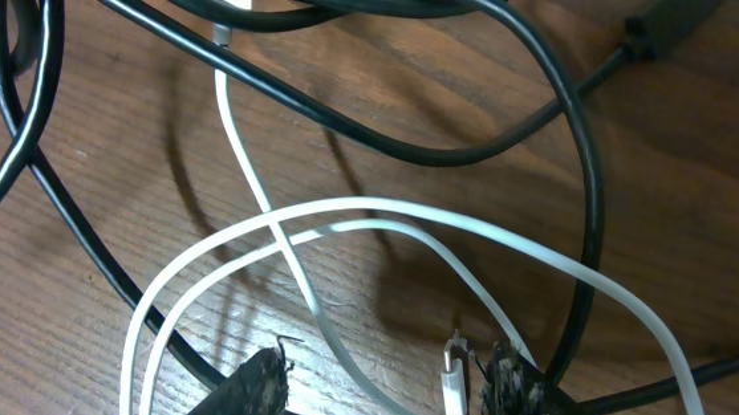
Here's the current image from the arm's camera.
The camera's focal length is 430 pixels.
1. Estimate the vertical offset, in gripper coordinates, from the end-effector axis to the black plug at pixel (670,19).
7.8 cm up
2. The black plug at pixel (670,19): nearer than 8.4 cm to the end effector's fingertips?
no
